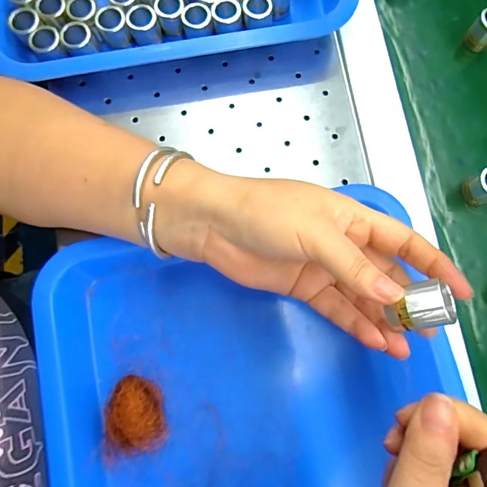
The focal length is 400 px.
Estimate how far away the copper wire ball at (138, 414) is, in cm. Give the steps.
Opposite edges: (133, 374), (133, 454)
Real span ≈ 5.2 cm
Span in pixels = 454 - 374 = 80 px
Depth = focal length × real span / span in pixels = 400 × 5.2 / 80 = 26.0 cm
